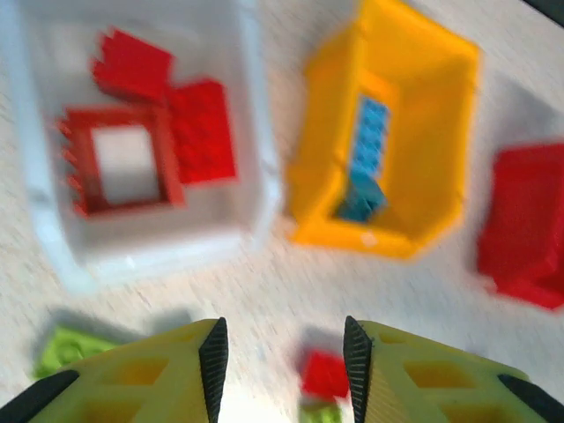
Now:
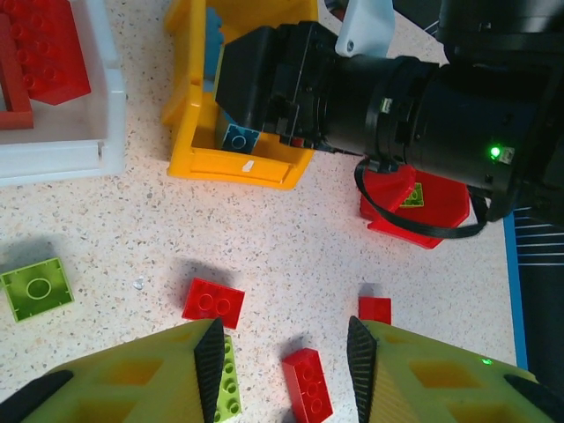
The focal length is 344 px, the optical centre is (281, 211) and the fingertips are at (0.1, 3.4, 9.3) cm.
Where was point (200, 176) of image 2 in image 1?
[325, 243]
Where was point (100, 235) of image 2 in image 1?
[228, 303]
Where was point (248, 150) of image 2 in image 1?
[373, 220]
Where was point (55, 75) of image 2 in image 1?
[209, 168]
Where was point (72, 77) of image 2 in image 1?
[222, 167]
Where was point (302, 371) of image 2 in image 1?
out of view
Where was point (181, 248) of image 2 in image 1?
[300, 315]
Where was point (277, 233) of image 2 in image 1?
[391, 295]
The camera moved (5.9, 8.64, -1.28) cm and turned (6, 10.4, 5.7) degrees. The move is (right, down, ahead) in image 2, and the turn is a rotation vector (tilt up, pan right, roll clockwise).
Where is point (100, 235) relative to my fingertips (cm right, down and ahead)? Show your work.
In image 1: (228, 303)
Lens distortion: small
Corrected for the turn = (228, 303) rotated by (-6, -10.4, -5.7) degrees = (171, 357)
Parallax in y = 357 - 235 = 122 px
Pixels from centre = 357 - 211 = 146 px
Depth = (focal length * move down - pixels from centre * move ahead) / parallax = (344 * 8.64 - 146 * (-1.28)) / 122 = (2972.16 - (-186.88)) / 122 = 3159.04 / 122 = 25.9 cm
Right of the camera: about -13.8 cm
Down from the camera: about 1.9 cm
Offset = (right, down, depth) - fingertips = (-13.8, 1.9, 25.9) - (0.1, 3.4, 9.3) = (-13.9, -1.5, 16.6) cm
Between the fingers? no
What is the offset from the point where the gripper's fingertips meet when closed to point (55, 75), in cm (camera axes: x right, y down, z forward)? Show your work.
In image 1: (209, 168)
Lens distortion: small
Corrected for the turn = (209, 168) rotated by (-6, -10.4, -5.7) degrees = (139, 214)
Parallax in y = 214 - 75 = 139 px
Pixels from centre = 214 - 211 = 3 px
Depth = (focal length * move down - pixels from centre * move ahead) / parallax = (344 * 8.64 - 3 * (-1.28)) / 139 = (2972.16 - (-3.84)) / 139 = 2976 / 139 = 21.4 cm
Right of the camera: about -14.3 cm
Down from the camera: about -8.6 cm
Offset = (right, down, depth) - fingertips = (-14.3, -8.6, 21.4) - (0.1, 3.4, 9.3) = (-14.4, -12.0, 12.1) cm
Between the fingers? no
